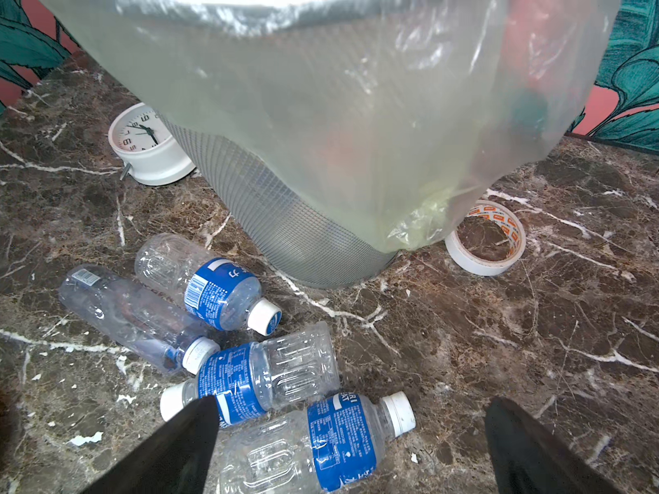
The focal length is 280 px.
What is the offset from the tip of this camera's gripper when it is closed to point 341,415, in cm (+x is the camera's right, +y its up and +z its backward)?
(0.4, -7.8, -13.4)

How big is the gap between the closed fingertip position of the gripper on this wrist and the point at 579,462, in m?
0.062

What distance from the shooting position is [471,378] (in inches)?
11.12

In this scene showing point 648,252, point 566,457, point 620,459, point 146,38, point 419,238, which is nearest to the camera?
point 566,457

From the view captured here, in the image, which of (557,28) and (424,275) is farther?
(424,275)

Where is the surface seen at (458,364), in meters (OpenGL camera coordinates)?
(0.142, -0.120, -0.290)

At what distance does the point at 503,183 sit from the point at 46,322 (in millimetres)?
613

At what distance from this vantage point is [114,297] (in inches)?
11.76

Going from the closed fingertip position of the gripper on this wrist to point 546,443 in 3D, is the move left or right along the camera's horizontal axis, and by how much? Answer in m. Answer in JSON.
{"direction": "right", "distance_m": 0.046}

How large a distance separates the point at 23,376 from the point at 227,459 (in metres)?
0.271

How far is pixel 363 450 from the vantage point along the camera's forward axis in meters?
0.213

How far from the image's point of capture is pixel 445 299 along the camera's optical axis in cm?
32.2

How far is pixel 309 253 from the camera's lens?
10.22 inches

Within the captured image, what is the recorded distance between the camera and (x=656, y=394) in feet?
0.848

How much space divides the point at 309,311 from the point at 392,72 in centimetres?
27.3

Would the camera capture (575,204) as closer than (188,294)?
No

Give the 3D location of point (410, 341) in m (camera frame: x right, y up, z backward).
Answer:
(0.092, -0.100, -0.305)

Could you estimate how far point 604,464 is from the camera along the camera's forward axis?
9.38 inches

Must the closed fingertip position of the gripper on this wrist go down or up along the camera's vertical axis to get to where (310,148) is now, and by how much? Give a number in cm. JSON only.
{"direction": "up", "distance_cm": 9.1}

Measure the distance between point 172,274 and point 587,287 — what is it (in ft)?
1.565

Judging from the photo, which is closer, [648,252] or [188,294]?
[188,294]

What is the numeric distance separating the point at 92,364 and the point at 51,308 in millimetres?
97

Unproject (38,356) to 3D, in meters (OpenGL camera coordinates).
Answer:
(-0.325, -0.115, -0.334)

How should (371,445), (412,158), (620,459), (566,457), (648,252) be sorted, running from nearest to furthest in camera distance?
(566,457) < (412,158) < (371,445) < (620,459) < (648,252)

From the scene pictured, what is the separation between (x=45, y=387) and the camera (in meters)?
0.318

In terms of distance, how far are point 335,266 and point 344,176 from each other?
0.162 metres

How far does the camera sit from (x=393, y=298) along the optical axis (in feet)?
1.078
